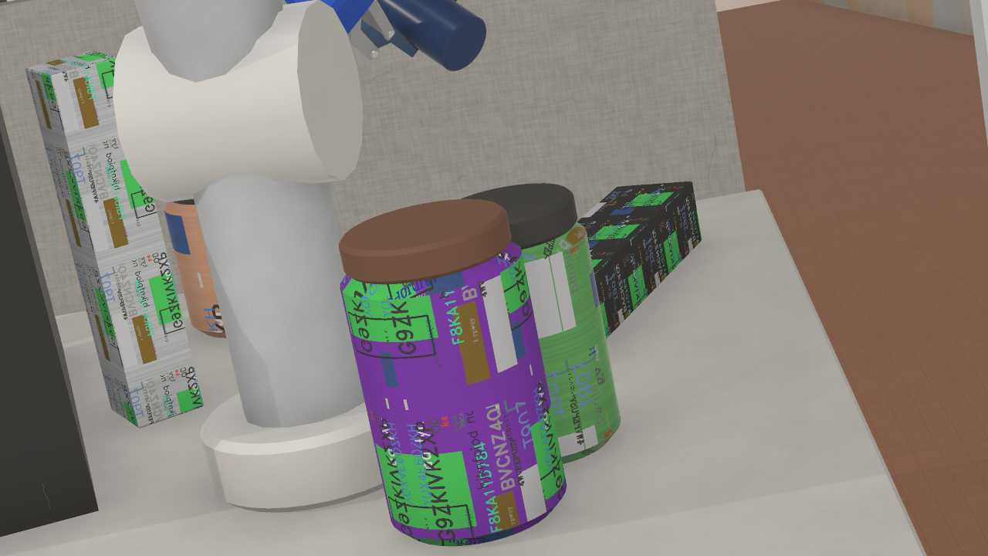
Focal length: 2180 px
(1) Give the depth of the cylinder near (x=438, y=29) relative to the camera.
A. 197.0 cm
B. 127.8 cm
Solution: B
(2) What is the range offset of the spot at (x=623, y=0) behind the box near (x=114, y=243)?
A. 53.3 cm
B. 100.5 cm
C. 28.2 cm
Solution: A
(3) How big is the depth gap between the spot at (x=915, y=405) and the spot at (x=458, y=412)?
A. 660.7 cm
B. 193.6 cm
C. 357.6 cm
D. 1220.8 cm
Solution: B
(4) what depth is the jar near (x=451, y=371) at
A. 868.7 cm
B. 91.3 cm
C. 409.9 cm
D. 193.4 cm
Solution: B
(5) Which is at less depth: the spot at (x=164, y=7) or the spot at (x=290, y=1)?
A. the spot at (x=290, y=1)
B. the spot at (x=164, y=7)
Solution: B
